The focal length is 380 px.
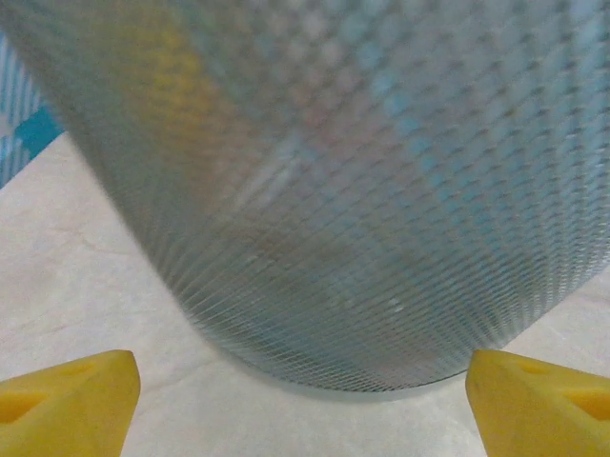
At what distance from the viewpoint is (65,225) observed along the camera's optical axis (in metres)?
0.23

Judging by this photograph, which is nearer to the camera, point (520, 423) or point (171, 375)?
point (520, 423)

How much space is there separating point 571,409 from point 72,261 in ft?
0.75

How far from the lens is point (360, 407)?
158 mm

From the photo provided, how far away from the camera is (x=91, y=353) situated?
17.5 centimetres

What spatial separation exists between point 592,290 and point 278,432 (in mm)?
175

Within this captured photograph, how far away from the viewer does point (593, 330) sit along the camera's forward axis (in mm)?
180

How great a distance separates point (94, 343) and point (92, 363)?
11.4cm

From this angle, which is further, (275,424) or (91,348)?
(91,348)

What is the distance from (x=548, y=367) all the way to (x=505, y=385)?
0.01m

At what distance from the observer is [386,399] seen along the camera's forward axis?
0.16 m

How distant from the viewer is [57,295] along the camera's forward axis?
19.6 cm

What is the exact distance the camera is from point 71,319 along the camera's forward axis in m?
0.19

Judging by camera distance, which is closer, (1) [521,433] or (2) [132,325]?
(1) [521,433]

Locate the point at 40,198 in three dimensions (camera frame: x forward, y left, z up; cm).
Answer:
(24.5, 17.2, 2.1)

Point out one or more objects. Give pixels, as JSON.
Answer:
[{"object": "bin", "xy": [362, 190]}]

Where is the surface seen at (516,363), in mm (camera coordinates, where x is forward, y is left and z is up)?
(79, -46, -29)

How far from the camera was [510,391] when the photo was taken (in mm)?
76
